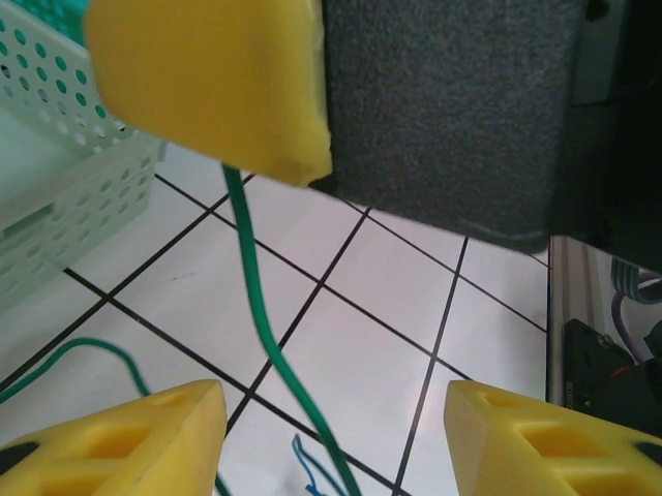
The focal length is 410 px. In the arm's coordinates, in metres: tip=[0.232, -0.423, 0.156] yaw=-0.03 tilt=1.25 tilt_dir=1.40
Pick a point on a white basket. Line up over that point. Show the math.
White basket: at (77, 169)
Spot straight below the gripper: (335, 399)
Error right in the image ≈ -0.100 m
Error up in the image ≈ 0.114 m
Image right, in the arm's axes = (cos(yaw), sin(yaw)) = (cos(-0.03), sin(-0.03)) = (1.000, -0.030)
Image up, in the arm's axes = (-sin(yaw), cos(yaw)) = (0.030, 1.000)
Move = error right * image right + error up * image up = -0.100 * (1.000, -0.030) + 0.114 * (0.030, 1.000) = (-0.097, 0.117) m
Goal = tip + move = (0.232, -0.423) + (-0.097, 0.117) = (0.135, -0.306) m
Length of the move = sqrt((-0.097)^2 + 0.117^2) = 0.152 m
Lined up to begin with (within 0.02 m)? 0.152 >= 0.02, so no
